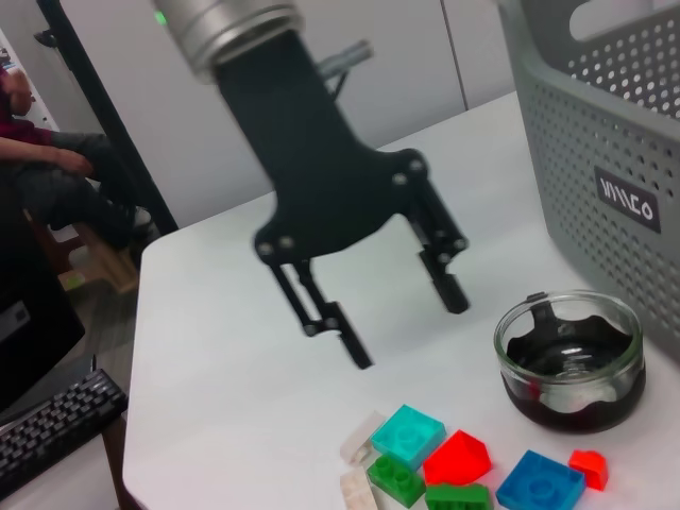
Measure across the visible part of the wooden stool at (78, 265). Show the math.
Real size ≈ 21.8 cm
Edges: (74, 288), (86, 226)
Size in the image = sqrt((86 - 74)^2 + (288 - 226)^2) = 63 px
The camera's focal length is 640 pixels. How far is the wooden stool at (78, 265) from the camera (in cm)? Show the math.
Depth = focal length * real size / size in the image = 640 * 21.8 / 63 = 221.5 cm
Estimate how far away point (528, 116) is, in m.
0.418
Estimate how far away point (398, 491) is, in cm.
33.9
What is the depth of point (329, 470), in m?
0.377
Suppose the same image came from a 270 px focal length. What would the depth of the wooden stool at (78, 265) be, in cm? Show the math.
Depth = focal length * real size / size in the image = 270 * 21.8 / 63 = 93.4 cm
